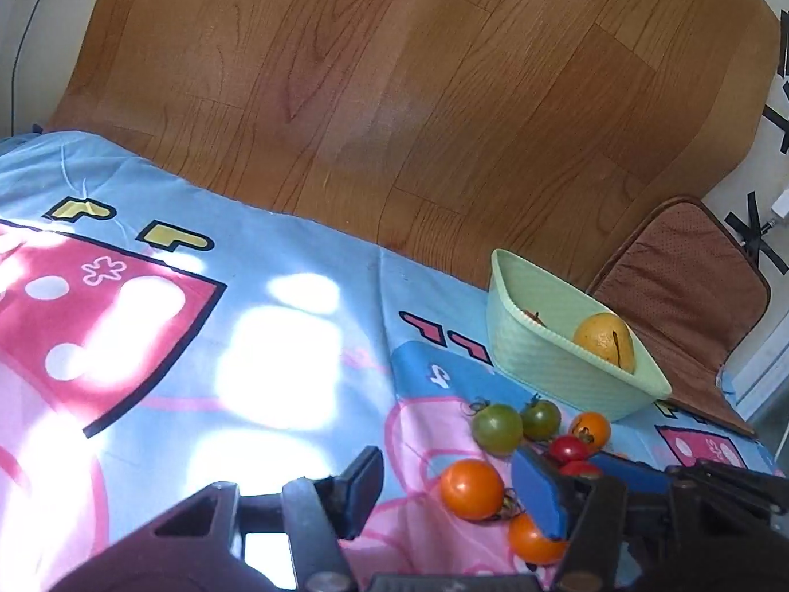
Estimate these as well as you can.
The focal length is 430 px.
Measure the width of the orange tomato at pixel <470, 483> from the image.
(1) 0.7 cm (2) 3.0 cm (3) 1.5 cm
(2)
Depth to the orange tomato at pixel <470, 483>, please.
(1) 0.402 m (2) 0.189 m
(2)
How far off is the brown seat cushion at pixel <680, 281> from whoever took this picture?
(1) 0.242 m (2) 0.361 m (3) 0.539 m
(3)
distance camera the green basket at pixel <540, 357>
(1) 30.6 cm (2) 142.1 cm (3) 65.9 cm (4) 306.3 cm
(1)
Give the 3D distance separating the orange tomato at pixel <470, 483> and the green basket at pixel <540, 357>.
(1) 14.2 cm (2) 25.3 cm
(1)
